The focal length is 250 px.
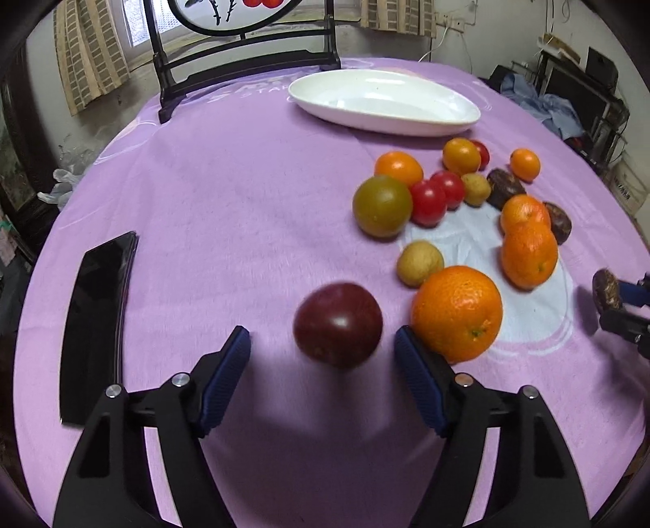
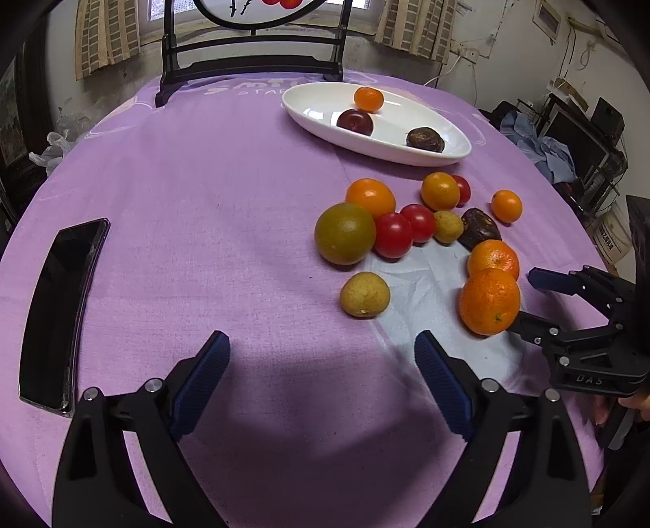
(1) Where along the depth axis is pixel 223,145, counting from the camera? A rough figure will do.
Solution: approx. 9 inches
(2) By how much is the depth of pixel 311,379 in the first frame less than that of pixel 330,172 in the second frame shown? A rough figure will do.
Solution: 4 inches
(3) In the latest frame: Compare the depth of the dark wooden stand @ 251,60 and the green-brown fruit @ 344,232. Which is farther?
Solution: the dark wooden stand
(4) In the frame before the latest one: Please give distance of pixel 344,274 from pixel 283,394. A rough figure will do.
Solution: approx. 3 inches
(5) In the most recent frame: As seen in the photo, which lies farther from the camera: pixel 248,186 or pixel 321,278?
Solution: pixel 248,186
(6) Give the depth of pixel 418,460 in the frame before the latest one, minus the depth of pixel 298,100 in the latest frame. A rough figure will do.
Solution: -8 inches
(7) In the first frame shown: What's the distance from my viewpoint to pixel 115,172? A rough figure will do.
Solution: approx. 9 inches
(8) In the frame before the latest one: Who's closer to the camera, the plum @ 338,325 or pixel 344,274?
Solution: the plum @ 338,325
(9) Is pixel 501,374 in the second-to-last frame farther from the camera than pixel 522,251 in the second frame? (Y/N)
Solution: N
